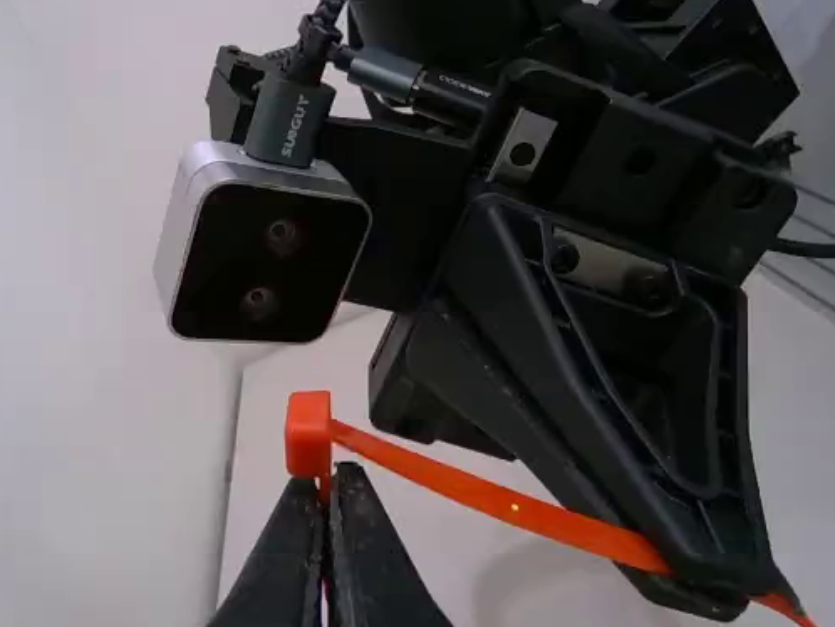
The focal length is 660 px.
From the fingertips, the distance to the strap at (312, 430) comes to 22 mm.
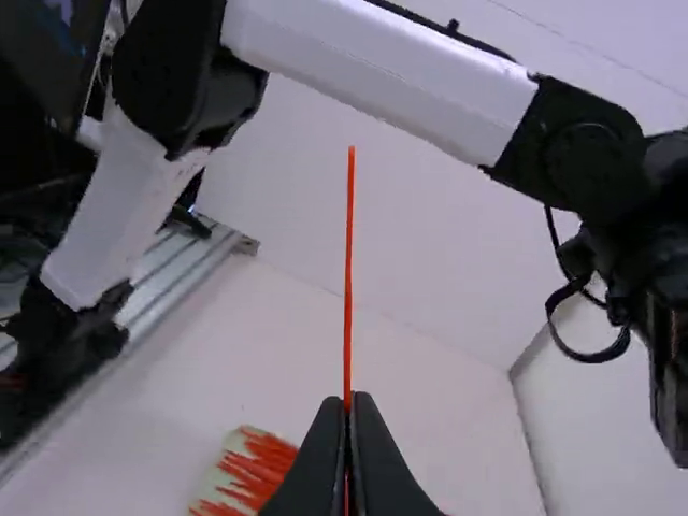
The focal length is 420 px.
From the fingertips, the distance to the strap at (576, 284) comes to 227 mm.
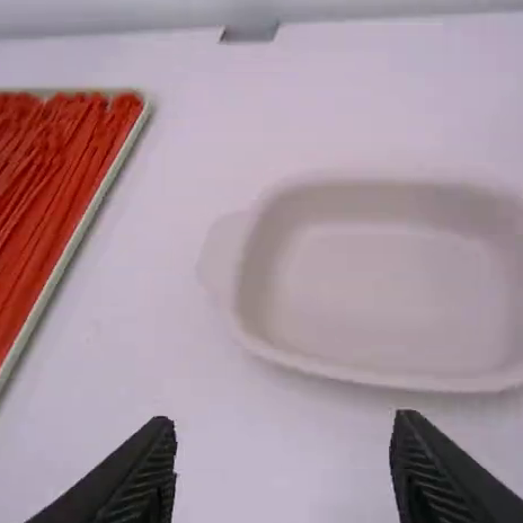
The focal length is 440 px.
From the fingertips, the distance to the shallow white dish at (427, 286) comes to 226 mm.
